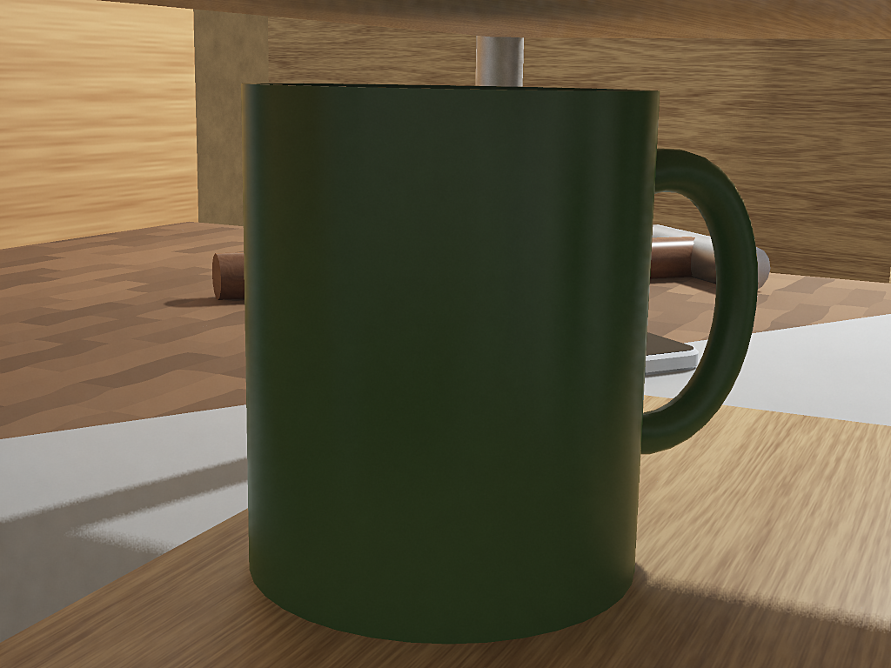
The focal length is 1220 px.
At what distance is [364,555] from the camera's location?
0.234m

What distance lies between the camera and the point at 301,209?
8.95 inches

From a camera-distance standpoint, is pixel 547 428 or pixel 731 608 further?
pixel 731 608

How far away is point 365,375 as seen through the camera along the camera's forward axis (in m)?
0.227

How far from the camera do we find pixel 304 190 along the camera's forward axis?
0.226 meters

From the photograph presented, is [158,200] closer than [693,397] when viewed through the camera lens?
No

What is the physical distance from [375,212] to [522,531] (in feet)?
0.219

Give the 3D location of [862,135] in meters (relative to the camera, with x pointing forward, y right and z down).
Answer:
(3.748, 1.282, -0.611)

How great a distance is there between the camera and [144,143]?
0.940 m

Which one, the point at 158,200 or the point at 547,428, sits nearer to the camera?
the point at 547,428

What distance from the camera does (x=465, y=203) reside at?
0.217 meters

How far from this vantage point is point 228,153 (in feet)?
11.791

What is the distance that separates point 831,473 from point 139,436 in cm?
21.7

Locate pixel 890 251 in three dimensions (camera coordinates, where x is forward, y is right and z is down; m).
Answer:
(3.746, 1.366, -0.252)

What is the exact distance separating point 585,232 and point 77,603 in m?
0.128

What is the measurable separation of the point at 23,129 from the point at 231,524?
615 millimetres

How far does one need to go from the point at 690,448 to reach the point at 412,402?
0.524 ft

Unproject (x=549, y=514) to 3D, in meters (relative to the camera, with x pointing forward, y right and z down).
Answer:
(0.235, 0.020, 0.035)

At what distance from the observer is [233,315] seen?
0.616 meters

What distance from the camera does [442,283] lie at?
22.0 centimetres

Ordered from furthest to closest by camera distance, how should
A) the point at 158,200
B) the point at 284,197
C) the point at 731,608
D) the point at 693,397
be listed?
the point at 158,200, the point at 693,397, the point at 731,608, the point at 284,197

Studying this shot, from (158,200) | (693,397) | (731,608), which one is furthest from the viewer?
(158,200)
